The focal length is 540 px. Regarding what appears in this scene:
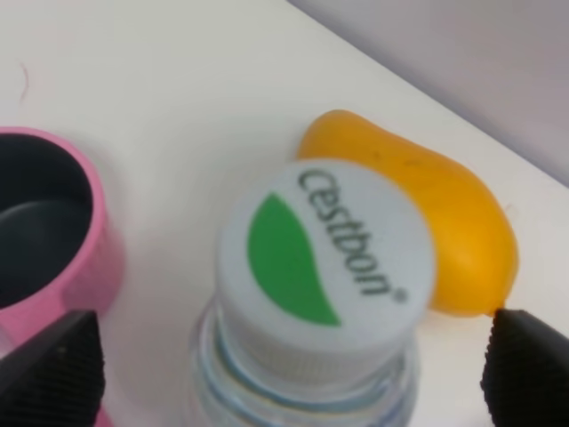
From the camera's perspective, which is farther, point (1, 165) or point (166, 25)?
point (166, 25)

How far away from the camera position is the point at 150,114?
0.323 m

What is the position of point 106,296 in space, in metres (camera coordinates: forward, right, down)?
(0.251, -0.083, 0.038)

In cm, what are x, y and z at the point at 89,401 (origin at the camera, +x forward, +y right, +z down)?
(11.2, -4.0, 3.8)

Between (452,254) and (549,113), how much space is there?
0.423ft

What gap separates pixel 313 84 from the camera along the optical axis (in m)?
0.345

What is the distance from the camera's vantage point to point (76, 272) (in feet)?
0.693

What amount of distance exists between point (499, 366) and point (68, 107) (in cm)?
28.5

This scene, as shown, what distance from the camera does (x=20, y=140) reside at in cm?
23.4

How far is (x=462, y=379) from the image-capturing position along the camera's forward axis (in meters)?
0.253

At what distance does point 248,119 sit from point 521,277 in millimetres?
176

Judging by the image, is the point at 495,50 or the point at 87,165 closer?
the point at 87,165

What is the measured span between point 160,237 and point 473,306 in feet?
0.511

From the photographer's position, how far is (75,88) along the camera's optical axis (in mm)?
329

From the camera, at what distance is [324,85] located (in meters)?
0.345

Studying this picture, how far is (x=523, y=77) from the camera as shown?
302mm

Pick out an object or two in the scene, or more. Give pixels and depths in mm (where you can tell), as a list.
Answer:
- orange-yellow fruit [444, 223]: 232 mm
- water bottle [324, 268]

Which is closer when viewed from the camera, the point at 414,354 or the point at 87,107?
the point at 414,354
